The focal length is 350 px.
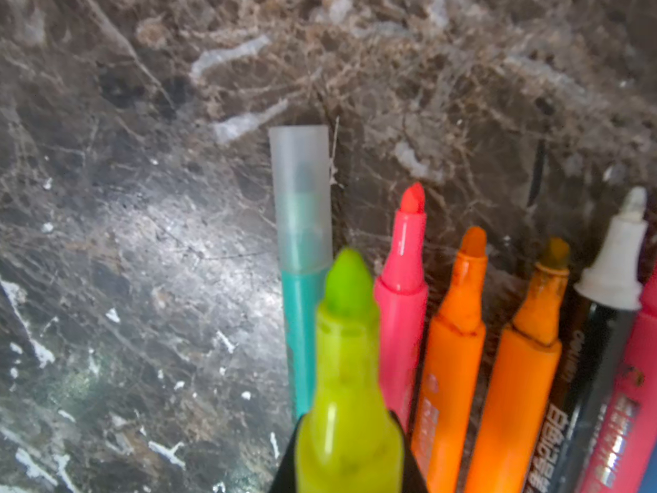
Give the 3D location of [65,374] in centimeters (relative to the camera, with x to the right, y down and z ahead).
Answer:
(-9.6, 4.3, 13.6)

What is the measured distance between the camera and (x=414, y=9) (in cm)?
8.5

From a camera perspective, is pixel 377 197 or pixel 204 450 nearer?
pixel 377 197

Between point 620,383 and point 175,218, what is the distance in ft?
0.438

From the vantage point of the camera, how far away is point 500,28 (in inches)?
3.28

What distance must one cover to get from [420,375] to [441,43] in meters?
0.089

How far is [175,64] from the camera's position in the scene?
98 mm

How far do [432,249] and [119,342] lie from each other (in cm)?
11.1

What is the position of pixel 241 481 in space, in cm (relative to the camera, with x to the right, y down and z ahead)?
(-3.2, 8.2, 13.8)

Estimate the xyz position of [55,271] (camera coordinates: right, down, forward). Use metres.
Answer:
(-0.091, 0.008, 0.124)

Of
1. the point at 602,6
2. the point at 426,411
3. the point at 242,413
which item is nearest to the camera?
the point at 602,6

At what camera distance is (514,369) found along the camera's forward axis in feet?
0.311

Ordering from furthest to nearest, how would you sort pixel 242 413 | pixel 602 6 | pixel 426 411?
1. pixel 242 413
2. pixel 426 411
3. pixel 602 6

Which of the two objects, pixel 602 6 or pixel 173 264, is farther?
pixel 173 264

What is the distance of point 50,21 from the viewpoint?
101 millimetres

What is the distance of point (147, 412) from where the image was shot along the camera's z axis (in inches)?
5.33

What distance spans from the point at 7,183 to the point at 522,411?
0.554ft

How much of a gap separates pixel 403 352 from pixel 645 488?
82 millimetres

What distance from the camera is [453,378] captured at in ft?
0.319

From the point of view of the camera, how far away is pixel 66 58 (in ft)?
0.337

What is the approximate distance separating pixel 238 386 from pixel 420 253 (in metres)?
0.077

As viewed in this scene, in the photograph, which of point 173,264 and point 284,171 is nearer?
point 284,171

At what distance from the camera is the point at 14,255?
12.5cm
